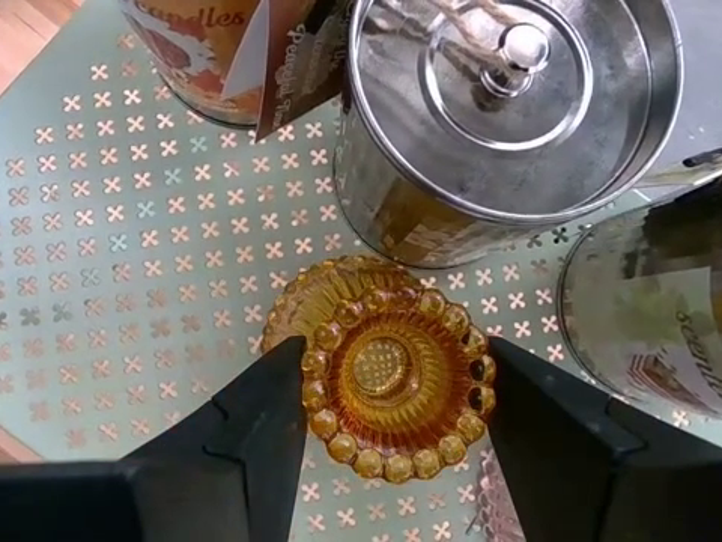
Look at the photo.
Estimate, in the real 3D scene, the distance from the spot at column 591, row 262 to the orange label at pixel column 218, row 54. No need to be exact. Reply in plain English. The spot at column 591, row 262 and the orange label at pixel column 218, row 54 sit about 14 cm from each other.
